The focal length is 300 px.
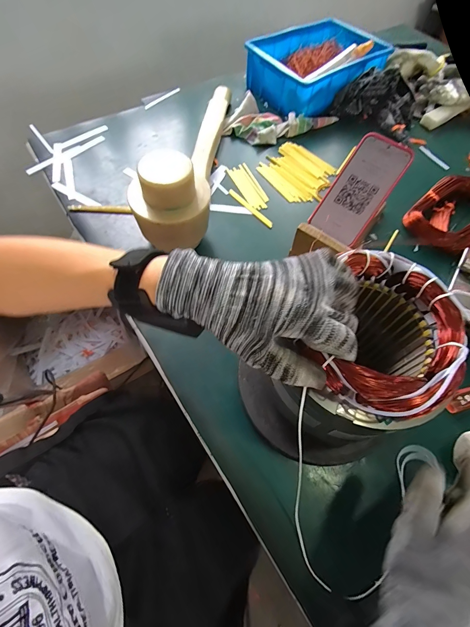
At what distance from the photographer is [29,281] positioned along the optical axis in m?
0.251

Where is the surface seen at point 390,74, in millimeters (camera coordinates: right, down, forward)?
(333, -511, 648)

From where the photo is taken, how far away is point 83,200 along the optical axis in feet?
1.713

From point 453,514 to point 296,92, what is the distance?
0.722m

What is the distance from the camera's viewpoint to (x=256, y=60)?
650 millimetres

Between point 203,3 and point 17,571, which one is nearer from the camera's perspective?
point 17,571

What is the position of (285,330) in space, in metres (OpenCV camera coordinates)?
(0.034, 0.012, 0.208)

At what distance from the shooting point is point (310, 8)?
4.261ft

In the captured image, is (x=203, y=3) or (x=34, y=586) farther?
(x=203, y=3)

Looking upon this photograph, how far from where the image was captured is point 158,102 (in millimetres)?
676

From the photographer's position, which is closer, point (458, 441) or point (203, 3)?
point (458, 441)

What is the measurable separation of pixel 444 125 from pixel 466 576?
2.808ft

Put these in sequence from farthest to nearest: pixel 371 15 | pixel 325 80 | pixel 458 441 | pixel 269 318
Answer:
pixel 371 15
pixel 325 80
pixel 458 441
pixel 269 318

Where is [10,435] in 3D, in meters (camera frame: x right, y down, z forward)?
(-0.400, 0.217, 0.540)

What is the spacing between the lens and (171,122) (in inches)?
25.73

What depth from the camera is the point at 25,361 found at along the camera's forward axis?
0.915 meters

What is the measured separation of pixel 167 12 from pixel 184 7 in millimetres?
71

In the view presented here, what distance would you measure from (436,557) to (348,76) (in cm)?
82.1

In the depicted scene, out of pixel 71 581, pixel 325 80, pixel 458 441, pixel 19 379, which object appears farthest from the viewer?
pixel 19 379

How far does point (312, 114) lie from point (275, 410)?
25.15 inches

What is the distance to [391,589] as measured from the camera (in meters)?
0.212

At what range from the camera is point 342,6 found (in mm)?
1324

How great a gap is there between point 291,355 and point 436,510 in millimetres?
162
